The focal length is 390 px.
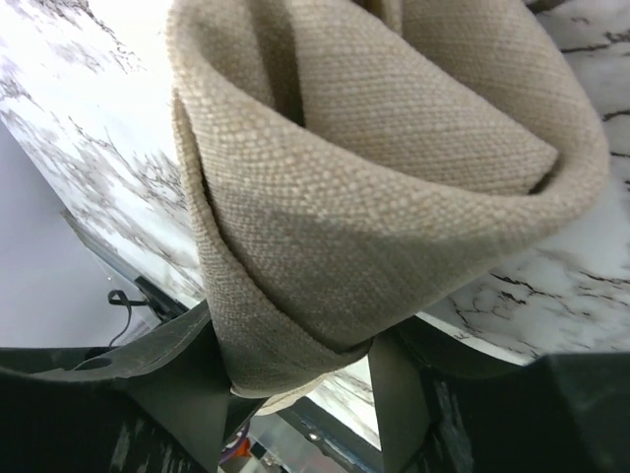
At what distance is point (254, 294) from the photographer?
2.99 inches

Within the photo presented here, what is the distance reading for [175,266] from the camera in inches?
13.17

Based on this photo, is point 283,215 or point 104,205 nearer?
point 283,215

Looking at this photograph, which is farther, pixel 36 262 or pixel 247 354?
pixel 36 262

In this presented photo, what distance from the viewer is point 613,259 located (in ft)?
0.274

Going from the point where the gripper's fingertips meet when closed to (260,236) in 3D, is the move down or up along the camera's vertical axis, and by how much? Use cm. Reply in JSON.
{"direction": "up", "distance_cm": 2.0}

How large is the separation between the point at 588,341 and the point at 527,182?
64mm

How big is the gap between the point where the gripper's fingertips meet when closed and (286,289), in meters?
0.077

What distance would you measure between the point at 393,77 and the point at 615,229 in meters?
0.057

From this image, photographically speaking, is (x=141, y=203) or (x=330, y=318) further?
(x=141, y=203)

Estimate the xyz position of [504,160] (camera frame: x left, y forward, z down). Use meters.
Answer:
(-0.031, 0.064, -0.013)

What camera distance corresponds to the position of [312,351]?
8.4 cm

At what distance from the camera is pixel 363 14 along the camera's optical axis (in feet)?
0.213

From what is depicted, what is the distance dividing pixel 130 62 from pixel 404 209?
0.517 feet

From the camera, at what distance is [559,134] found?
6.6cm

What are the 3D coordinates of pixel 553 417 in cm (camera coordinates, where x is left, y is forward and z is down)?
(-2.2, 3.6, 1.7)

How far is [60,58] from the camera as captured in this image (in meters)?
0.209

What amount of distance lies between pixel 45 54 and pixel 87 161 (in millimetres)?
99

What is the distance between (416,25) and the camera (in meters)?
0.074

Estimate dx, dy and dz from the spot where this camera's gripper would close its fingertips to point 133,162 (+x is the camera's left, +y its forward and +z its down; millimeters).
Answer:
(109, 90, -67)

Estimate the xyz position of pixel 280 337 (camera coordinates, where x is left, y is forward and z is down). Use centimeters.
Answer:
(0.8, 8.2, 2.1)

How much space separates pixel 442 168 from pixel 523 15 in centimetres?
2.9

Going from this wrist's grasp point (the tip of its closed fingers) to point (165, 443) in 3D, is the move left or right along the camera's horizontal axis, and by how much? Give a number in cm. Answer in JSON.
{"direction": "left", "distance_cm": 2.3}

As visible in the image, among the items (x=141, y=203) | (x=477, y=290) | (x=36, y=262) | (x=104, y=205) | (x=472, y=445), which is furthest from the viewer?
(x=36, y=262)

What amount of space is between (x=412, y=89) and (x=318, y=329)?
0.161 ft

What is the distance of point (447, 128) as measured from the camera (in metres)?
0.064

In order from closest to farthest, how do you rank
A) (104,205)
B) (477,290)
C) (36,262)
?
1. (477,290)
2. (104,205)
3. (36,262)
